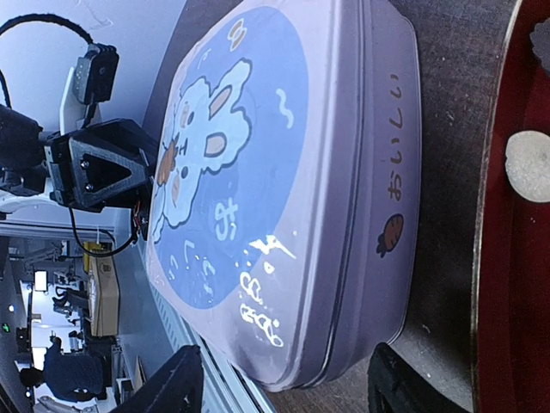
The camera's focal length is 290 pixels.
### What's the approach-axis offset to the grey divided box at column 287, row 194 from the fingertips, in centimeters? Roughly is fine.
About 2 cm.

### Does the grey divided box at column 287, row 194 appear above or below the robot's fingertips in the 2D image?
The grey divided box at column 287, row 194 appears above the robot's fingertips in the 2D image.

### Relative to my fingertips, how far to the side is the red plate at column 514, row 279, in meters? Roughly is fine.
Approximately 0.09 m to the right.

